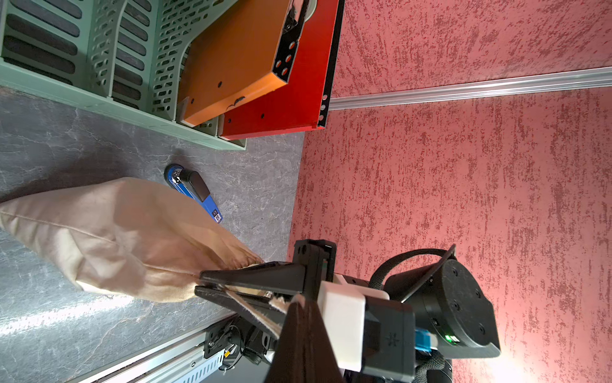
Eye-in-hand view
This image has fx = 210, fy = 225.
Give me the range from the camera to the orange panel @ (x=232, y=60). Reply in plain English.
About 265 millimetres from the camera.
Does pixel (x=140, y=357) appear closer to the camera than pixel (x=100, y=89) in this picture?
No.
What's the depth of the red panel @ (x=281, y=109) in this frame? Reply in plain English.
327 millimetres.
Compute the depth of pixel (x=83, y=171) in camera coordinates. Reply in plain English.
Depth: 312 millimetres.
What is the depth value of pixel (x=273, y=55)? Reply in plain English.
The depth is 195 millimetres.
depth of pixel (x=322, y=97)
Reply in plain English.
289 millimetres from the camera.
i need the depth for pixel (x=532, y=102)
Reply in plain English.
Roughly 635 millimetres from the viewpoint.
